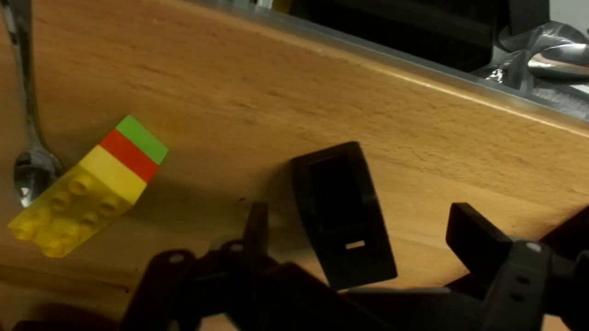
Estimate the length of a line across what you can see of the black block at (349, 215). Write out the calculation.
Real span ≈ 4.5 cm
Edge pixels: (304, 229), (380, 207)
Span in pixels = √((380 - 304)² + (229 - 207)²) = 79 px
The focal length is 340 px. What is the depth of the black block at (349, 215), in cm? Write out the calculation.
Distance = focal length × real span / span in pixels = 340 × 4.5 / 79 = 19.4 cm
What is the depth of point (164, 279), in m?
0.10
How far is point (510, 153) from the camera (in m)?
0.22
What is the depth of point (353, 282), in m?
0.22
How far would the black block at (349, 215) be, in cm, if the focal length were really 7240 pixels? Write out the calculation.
Distance = focal length × real span / span in pixels = 7240 × 4.5 / 79 = 412.4 cm
